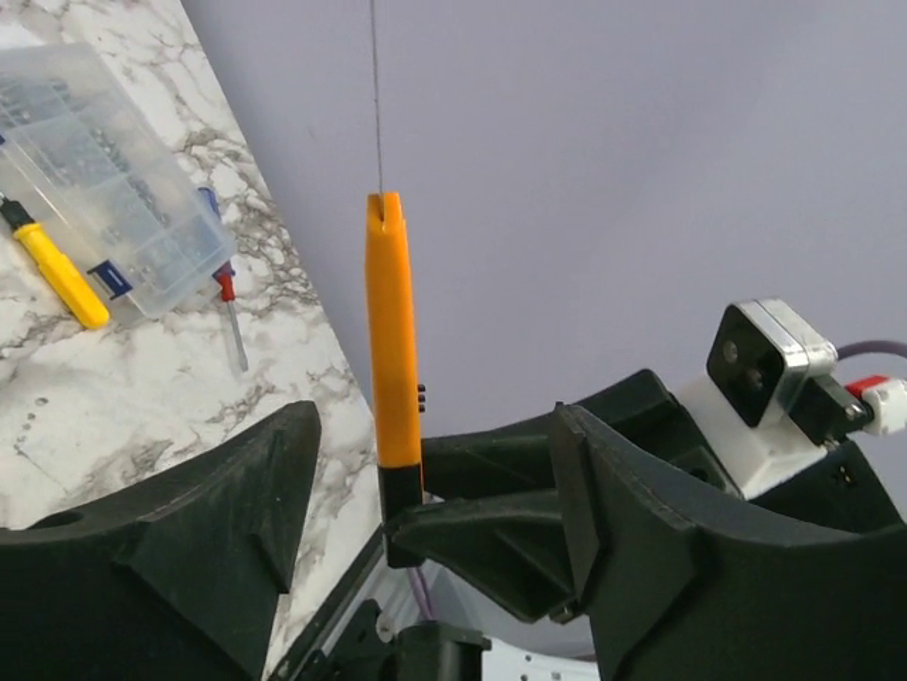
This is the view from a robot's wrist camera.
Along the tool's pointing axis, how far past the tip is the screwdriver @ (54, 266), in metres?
Roughly 0.213 metres
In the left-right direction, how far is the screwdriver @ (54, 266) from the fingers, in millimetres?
Left: 279 millimetres
